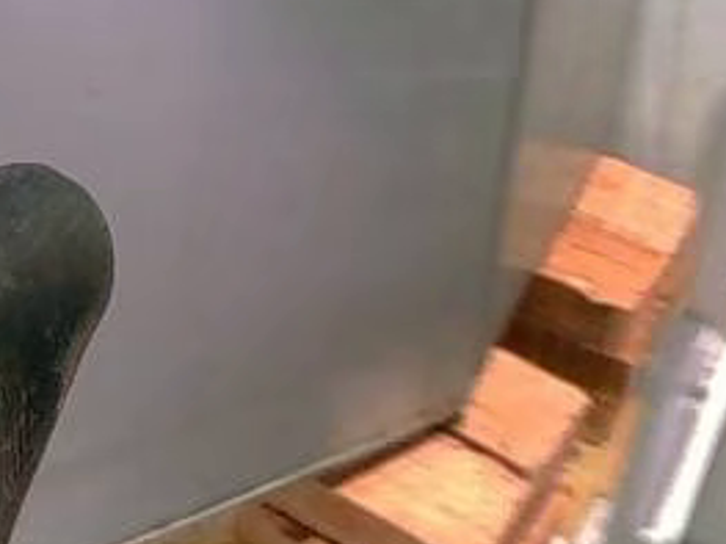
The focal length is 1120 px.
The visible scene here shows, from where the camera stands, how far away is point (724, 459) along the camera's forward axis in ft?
1.706

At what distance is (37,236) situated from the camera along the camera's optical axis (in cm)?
9.0

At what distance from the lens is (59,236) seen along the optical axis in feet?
0.309

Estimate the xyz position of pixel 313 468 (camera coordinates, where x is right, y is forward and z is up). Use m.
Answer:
(-0.035, 0.779, -0.135)

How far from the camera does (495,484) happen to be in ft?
2.687

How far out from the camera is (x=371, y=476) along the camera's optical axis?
2.641ft

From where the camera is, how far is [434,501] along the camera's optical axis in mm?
800

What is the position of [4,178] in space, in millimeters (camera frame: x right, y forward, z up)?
(-31, 96, 8)

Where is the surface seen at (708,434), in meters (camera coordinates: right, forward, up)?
(0.160, 0.523, -0.075)

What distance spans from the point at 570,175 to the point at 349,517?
344 mm

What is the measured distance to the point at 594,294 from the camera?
3.036 feet

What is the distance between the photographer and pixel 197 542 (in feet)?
2.983

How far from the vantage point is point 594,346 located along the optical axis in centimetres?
94.8
